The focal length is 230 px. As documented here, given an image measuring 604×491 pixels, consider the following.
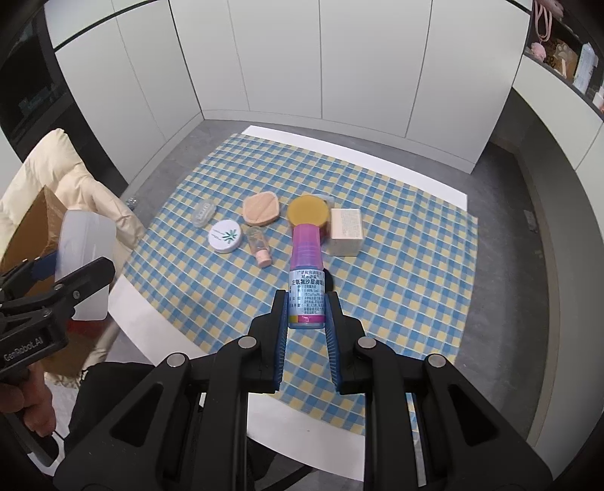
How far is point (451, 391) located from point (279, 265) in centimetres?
30.2

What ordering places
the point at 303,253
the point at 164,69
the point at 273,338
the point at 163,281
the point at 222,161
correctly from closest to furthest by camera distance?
1. the point at 273,338
2. the point at 303,253
3. the point at 163,281
4. the point at 222,161
5. the point at 164,69

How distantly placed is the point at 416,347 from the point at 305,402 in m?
0.165

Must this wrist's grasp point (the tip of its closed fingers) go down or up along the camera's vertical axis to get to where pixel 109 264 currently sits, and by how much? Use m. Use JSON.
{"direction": "up", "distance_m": 0.019}

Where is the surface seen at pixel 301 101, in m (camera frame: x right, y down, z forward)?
(-0.011, -0.747, 1.114)

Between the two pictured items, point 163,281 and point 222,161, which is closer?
point 163,281

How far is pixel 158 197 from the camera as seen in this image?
42.24 inches

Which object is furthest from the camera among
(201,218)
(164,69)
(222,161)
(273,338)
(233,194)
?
(164,69)

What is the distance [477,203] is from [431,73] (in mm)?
683

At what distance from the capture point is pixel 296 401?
24.1cm

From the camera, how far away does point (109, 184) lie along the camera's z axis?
0.914m

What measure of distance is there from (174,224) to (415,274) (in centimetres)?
42.6

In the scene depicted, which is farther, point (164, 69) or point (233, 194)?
point (164, 69)

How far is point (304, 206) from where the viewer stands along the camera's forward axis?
1.041 feet

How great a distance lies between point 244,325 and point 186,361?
0.249 m

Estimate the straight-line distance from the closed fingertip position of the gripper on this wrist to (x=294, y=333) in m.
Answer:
0.184

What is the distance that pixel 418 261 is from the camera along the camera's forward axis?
0.330 metres

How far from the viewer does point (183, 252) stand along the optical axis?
0.360m

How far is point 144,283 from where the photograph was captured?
0.332m

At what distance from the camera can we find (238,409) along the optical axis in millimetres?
49

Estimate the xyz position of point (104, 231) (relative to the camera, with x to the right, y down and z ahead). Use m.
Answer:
(-0.135, -0.005, 0.115)

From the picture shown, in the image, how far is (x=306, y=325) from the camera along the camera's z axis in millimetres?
107

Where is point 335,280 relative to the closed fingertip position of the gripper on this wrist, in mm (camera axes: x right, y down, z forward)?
(45, 23, 195)

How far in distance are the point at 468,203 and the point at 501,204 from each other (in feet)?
0.881

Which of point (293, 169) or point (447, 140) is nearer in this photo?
point (293, 169)

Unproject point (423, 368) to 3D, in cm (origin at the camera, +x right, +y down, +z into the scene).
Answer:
(4.2, 4.5, 6.4)

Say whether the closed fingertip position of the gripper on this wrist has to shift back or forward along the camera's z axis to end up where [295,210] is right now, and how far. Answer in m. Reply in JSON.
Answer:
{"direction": "forward", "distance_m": 0.187}
